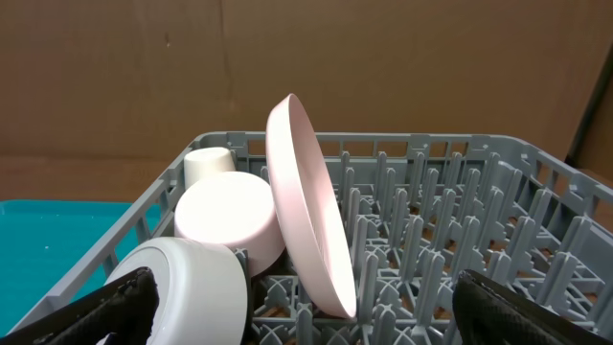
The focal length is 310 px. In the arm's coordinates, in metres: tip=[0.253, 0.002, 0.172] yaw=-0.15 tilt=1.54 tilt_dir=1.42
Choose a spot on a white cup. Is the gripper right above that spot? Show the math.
White cup: at (207, 162)
Spot straight below the gripper: below the picture
Error right in the picture: about -0.117 m
Error up in the picture: about 0.265 m
Picture right, in the arm's axes = (cos(yaw), sin(yaw)) = (cos(-0.15), sin(-0.15)) = (0.989, -0.149)
Picture up, in the arm's axes = (-sin(yaw), cos(yaw)) = (0.149, 0.989)
Move = error right * picture right + error up * picture up = -0.117 * (0.989, -0.149) + 0.265 * (0.149, 0.989) = (-0.076, 0.280) m
New position = tip + move = (0.253, 0.002) + (-0.076, 0.280) = (0.177, 0.282) m
Length of the move = sqrt((-0.076)^2 + 0.280^2) = 0.290 m
Lined up (within 0.02 m)? 0.290 >= 0.02, so no
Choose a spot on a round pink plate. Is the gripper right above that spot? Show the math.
Round pink plate: at (324, 223)
Spot straight below the gripper: below the picture
Error right in the picture: about 0.021 m
Error up in the picture: about 0.203 m
Picture right, in the arm's axes = (cos(yaw), sin(yaw)) = (cos(-0.15), sin(-0.15)) = (0.989, -0.149)
Picture up, in the arm's axes = (-sin(yaw), cos(yaw)) = (0.149, 0.989)
Move = error right * picture right + error up * picture up = 0.021 * (0.989, -0.149) + 0.203 * (0.149, 0.989) = (0.051, 0.198) m
New position = tip + move = (0.253, 0.002) + (0.051, 0.198) = (0.304, 0.200) m
Length of the move = sqrt(0.051^2 + 0.198^2) = 0.204 m
Lined up (within 0.02 m)? 0.204 >= 0.02, so no
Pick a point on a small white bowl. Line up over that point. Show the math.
Small white bowl: at (224, 212)
Spot straight below the gripper: below the picture
Error right in the picture: about -0.075 m
Error up in the picture: about 0.174 m
Picture right, in the arm's axes = (cos(yaw), sin(yaw)) = (cos(-0.15), sin(-0.15)) = (0.989, -0.149)
Picture up, in the arm's axes = (-sin(yaw), cos(yaw)) = (0.149, 0.989)
Move = error right * picture right + error up * picture up = -0.075 * (0.989, -0.149) + 0.174 * (0.149, 0.989) = (-0.048, 0.183) m
New position = tip + move = (0.253, 0.002) + (-0.048, 0.183) = (0.205, 0.185) m
Length of the move = sqrt((-0.048)^2 + 0.183^2) = 0.189 m
Already lined up (within 0.02 m)? 0.189 >= 0.02, so no
